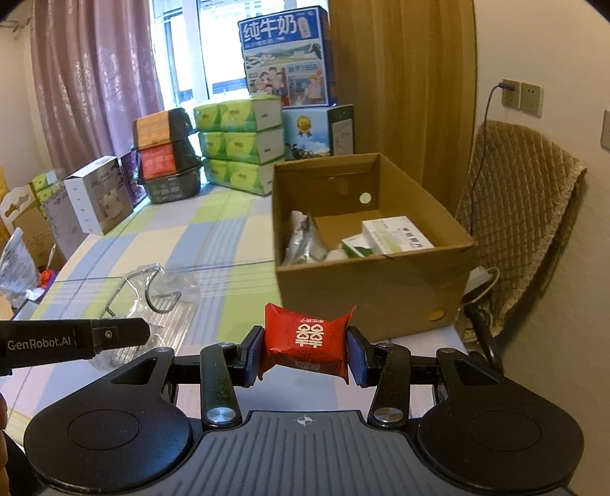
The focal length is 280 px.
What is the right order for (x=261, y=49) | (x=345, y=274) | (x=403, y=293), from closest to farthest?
(x=345, y=274) → (x=403, y=293) → (x=261, y=49)

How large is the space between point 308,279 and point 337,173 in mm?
339

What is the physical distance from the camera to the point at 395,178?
466mm

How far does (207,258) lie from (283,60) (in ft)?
1.720

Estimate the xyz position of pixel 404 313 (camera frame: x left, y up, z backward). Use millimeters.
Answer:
(-114, -57, -307)

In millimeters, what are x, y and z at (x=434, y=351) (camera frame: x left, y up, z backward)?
(-158, -107, -311)

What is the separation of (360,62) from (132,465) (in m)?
0.900

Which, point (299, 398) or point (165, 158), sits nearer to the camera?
point (299, 398)

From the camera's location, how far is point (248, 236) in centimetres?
56.5

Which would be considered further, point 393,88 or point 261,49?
point 393,88

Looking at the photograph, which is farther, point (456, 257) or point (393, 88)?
point (393, 88)

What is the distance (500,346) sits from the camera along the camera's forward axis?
2.645ft

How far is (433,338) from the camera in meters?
0.325

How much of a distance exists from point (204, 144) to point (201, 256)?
407mm

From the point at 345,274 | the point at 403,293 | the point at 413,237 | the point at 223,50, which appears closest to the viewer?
the point at 345,274

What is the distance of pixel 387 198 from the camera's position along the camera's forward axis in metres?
0.532

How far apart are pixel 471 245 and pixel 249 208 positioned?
0.517m

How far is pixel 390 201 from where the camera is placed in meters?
0.516

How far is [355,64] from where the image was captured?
66.6cm

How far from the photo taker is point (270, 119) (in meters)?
0.619

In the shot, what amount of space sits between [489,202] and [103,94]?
2006 millimetres

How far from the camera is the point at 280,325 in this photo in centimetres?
13.3

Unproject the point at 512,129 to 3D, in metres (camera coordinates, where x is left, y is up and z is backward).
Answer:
(-0.577, 0.370, -0.568)
